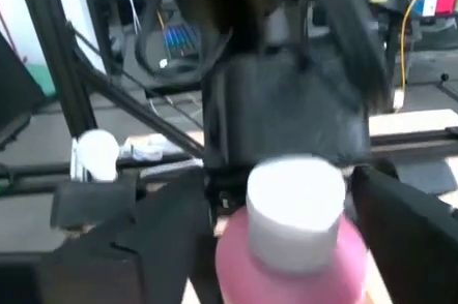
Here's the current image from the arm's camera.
From the fingertips, the distance to the white cap near column 294, row 201 comes to 1.4 centimetres.
